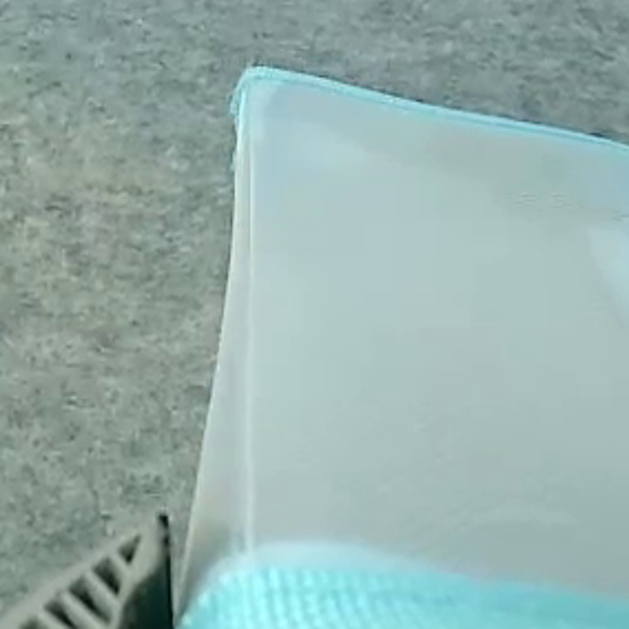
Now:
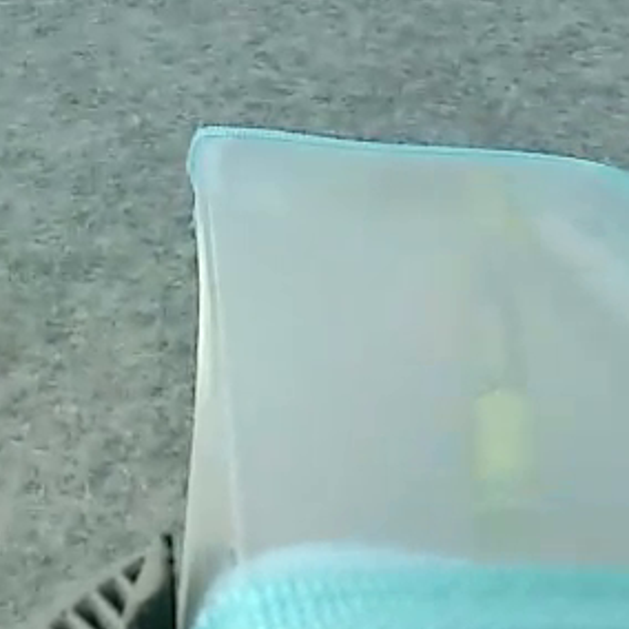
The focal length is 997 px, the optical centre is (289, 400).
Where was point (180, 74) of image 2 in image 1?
[502, 8]
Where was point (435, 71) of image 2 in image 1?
out of view
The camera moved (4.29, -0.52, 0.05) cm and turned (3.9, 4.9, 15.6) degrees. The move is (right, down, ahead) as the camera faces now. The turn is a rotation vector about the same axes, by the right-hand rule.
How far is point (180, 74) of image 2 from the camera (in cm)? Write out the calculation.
In image 1: (502, 8)
Lens distortion: small
Corrected for the turn = (502, 8) rotated by (-3.9, -4.9, -15.6) degrees = (311, 57)
Parallax in x = 311 - 180 = 131 px
Pixels from centre = 311 - 289 = 22 px
Depth = (focal length * move right - pixels from centre * move ahead) / parallax = (997 * 4.29 - 22 * 0.05) / 131 = (4277.13 - 1.1) / 131 = 4276.03 / 131 = 32.6 cm
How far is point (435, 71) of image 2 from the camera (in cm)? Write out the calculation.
In image 1: out of view, so can't triangulate
Estimated depth ≈ 32.4 cm
